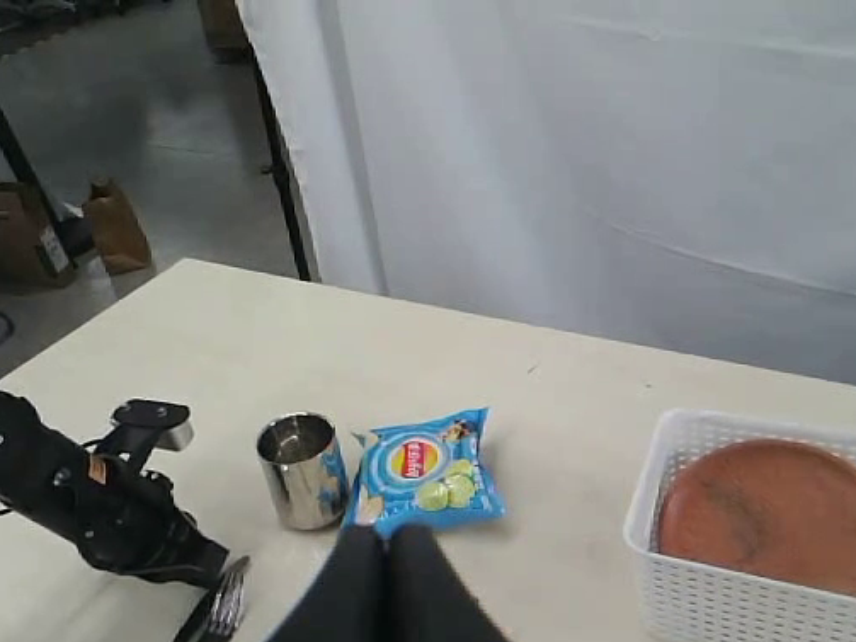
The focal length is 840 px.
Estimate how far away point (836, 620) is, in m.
0.474
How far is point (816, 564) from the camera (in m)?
0.542
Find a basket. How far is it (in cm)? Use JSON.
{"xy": [773, 596], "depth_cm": 48.6}
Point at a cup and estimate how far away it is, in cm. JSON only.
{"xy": [305, 472], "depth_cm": 66.7}
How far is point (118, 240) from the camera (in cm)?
292.4
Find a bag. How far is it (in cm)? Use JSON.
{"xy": [431, 469], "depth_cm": 68.0}
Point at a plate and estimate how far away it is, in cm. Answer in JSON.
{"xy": [781, 516], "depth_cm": 56.6}
